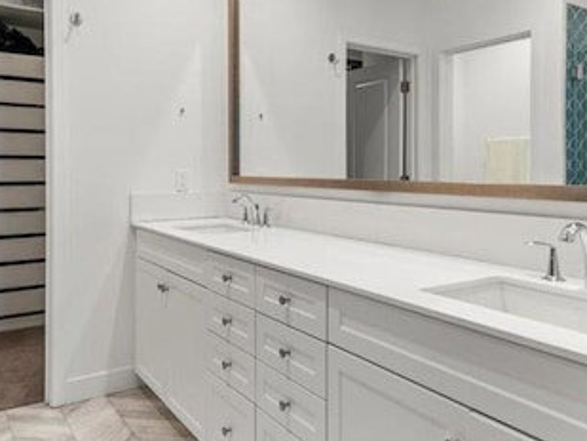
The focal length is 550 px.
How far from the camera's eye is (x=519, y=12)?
1663 millimetres

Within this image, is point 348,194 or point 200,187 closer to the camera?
point 348,194

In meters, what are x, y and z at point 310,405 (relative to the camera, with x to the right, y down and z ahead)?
(0.05, 0.52, 1.63)

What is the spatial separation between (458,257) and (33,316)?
3575mm

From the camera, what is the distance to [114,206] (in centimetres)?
294

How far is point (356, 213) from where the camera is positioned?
7.76ft

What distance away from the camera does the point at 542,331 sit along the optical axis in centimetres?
105

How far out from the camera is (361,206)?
7.67 ft

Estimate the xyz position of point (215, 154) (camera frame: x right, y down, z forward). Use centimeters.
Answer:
(-46, -40, 325)

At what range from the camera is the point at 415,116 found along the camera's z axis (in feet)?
6.86

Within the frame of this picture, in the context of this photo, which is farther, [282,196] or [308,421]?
[282,196]

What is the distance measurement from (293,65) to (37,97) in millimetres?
2467

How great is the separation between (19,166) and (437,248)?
11.4ft

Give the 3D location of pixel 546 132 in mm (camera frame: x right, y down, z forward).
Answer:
(752, -267, 1618)

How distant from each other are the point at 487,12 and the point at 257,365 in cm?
140

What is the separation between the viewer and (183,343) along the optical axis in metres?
2.40

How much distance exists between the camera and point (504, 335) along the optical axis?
41.7 inches

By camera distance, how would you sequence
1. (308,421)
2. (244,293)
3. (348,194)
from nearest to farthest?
(308,421)
(244,293)
(348,194)

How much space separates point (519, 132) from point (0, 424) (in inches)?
102

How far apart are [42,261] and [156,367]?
2.09 meters

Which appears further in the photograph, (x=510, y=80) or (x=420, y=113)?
(x=420, y=113)

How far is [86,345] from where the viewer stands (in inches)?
115

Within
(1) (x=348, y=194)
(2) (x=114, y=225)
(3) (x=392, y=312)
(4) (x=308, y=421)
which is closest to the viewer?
(3) (x=392, y=312)
